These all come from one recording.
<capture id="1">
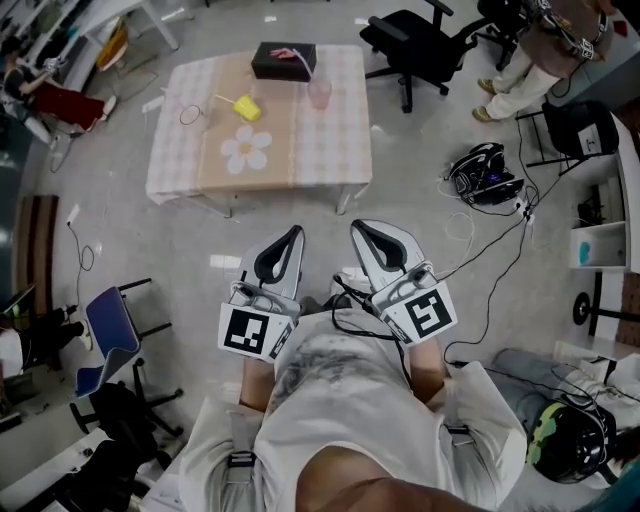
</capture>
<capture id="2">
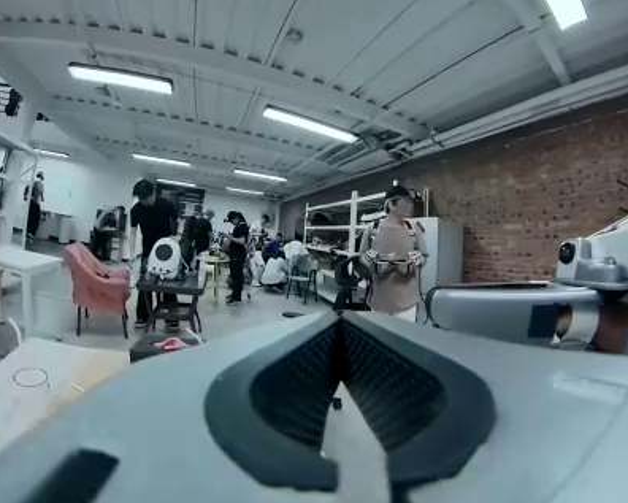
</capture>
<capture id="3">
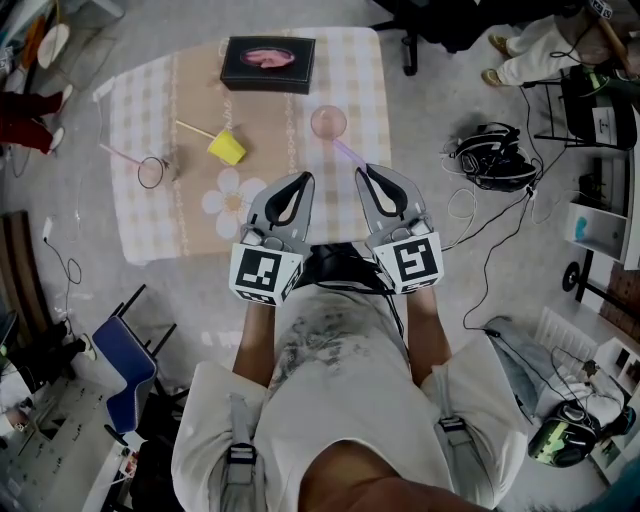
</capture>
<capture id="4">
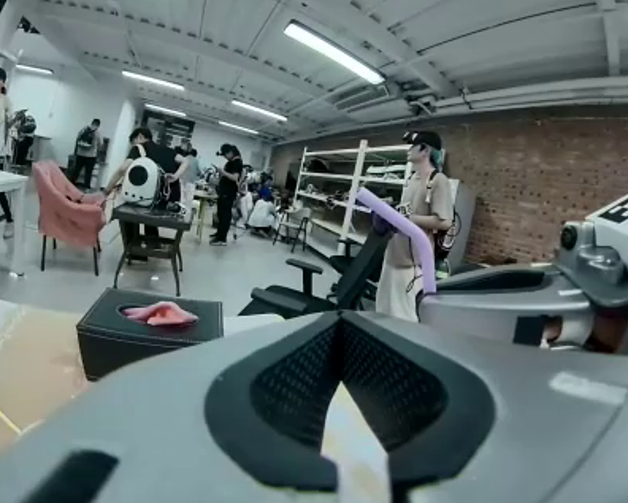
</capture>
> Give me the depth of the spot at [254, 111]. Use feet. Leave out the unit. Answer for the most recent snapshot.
15.0
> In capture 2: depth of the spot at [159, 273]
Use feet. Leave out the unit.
7.6
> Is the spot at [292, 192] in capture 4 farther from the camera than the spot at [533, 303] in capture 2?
Yes.
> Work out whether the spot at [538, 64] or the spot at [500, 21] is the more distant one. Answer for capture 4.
spot at [538, 64]
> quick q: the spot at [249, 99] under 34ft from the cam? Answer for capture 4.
Yes.
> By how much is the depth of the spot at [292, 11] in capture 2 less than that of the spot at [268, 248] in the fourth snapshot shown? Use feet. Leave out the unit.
9.0
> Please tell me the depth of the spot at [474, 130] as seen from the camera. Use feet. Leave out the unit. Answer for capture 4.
7.7
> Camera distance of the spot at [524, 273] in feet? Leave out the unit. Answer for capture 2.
6.5
